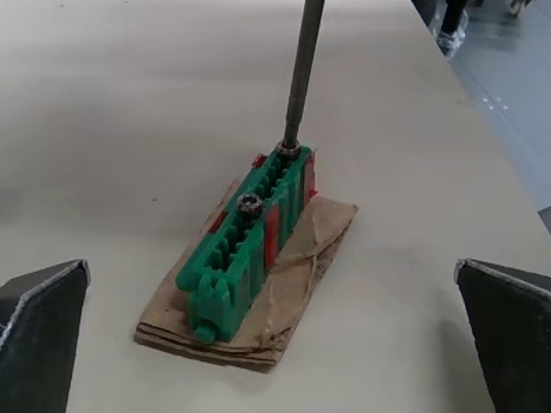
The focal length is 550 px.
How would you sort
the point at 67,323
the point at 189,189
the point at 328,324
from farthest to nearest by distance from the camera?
the point at 189,189 → the point at 328,324 → the point at 67,323

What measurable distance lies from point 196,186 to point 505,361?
7.8cm

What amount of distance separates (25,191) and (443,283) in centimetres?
9.7

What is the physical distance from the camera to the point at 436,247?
0.401 ft

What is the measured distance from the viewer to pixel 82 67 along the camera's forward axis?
0.562 feet

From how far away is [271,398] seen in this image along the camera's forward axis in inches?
3.67

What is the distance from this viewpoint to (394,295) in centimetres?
11.2

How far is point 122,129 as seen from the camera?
14.8 centimetres

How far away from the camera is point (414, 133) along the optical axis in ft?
0.50

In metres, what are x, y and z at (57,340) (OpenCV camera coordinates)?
(-0.033, 0.020, 0.080)

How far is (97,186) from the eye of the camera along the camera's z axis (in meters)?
0.13

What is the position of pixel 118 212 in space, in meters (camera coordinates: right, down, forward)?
(-0.036, 0.001, 0.124)

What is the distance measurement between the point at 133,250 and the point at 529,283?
76 millimetres

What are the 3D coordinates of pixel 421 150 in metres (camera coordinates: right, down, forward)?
(0.038, -0.014, 0.148)

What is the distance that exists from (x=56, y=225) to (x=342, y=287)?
0.06 metres

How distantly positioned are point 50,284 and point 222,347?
1.30 inches

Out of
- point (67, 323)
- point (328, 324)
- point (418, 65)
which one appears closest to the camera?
point (67, 323)

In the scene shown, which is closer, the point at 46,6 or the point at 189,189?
the point at 189,189

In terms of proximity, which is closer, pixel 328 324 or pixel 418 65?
pixel 328 324

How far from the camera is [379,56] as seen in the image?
186 mm

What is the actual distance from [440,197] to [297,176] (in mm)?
42

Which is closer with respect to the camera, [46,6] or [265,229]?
[265,229]

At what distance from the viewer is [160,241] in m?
0.12
